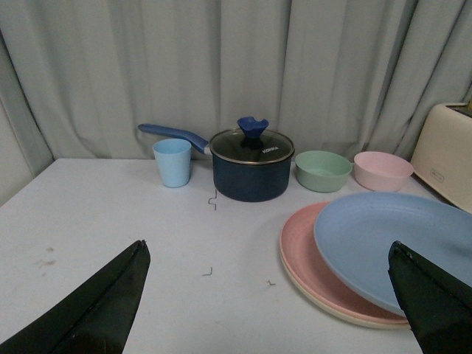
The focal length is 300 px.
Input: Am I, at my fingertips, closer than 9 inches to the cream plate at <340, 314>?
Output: no
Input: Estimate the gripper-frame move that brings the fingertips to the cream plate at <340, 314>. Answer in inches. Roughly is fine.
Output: right 5, down 9, forward 6
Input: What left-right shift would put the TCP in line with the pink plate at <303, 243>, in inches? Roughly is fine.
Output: right 4
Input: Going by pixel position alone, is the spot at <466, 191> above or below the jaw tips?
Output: above
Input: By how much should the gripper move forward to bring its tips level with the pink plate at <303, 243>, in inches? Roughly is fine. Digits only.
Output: 10
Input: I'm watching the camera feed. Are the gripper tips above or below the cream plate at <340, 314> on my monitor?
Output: above
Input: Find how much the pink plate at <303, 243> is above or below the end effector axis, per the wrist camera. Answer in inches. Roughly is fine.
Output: down 9
